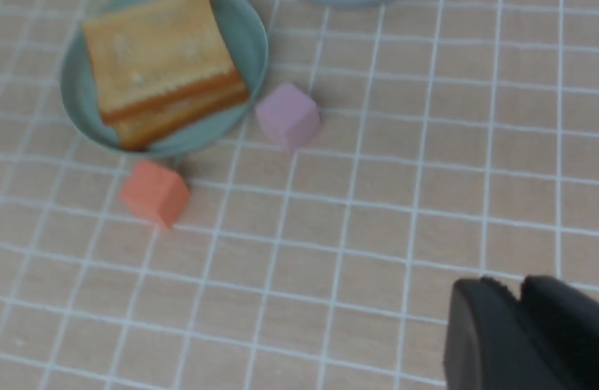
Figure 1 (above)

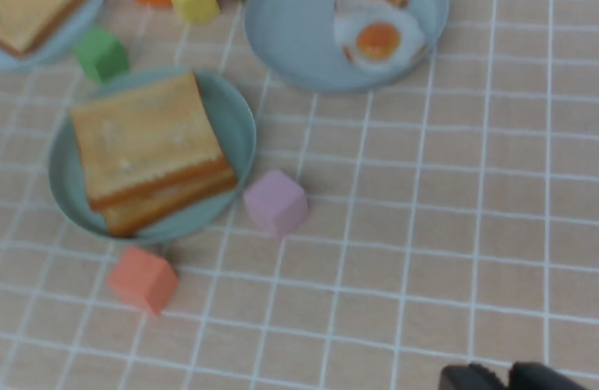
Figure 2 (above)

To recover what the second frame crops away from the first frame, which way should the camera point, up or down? down
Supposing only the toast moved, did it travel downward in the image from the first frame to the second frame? yes
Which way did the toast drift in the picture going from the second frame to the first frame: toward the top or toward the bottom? toward the top
